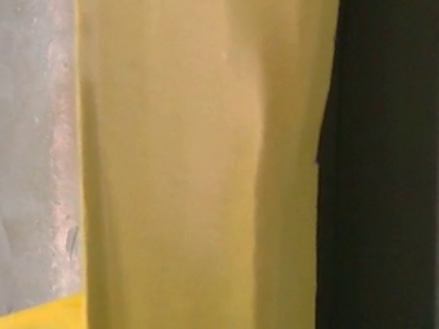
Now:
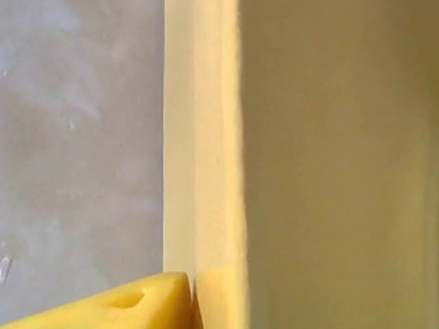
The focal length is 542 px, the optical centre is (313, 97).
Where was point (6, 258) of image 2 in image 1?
[71, 230]
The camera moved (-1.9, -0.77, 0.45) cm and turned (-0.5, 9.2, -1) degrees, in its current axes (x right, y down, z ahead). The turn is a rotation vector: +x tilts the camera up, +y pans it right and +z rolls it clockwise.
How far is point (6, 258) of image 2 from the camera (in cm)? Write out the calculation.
Match in image 1: (71, 230)
Lens distortion: small
Corrected for the turn = (71, 230) rotated by (0.5, -9.2, 1) degrees = (-44, 232)
Parallax in x = -44 - 6 = -50 px
Pixels from centre = -44 - 313 = -357 px
Depth = (focal length * move right - pixels from centre * move ahead) / parallax = (542 * (-1.9) - (-357) * 0.45) / (-50) = (-1029.8 - (-160.65)) / (-50) = -869.15 / (-50) = 17.4 cm
